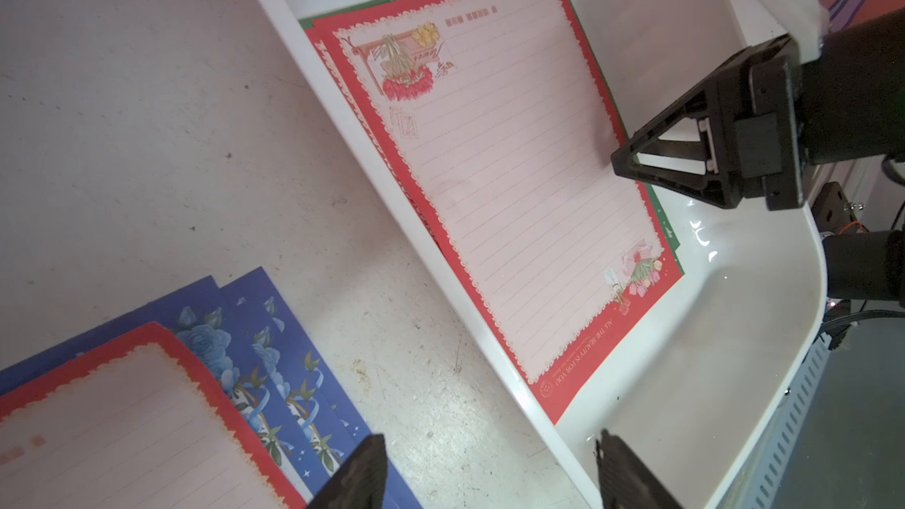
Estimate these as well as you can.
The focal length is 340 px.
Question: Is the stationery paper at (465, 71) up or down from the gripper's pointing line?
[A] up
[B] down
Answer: [A]

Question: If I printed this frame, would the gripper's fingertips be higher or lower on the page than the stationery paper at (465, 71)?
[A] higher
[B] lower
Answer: [B]

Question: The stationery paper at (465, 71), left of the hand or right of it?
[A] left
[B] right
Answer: [A]

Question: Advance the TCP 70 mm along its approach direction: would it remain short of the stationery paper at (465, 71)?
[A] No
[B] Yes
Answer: [B]

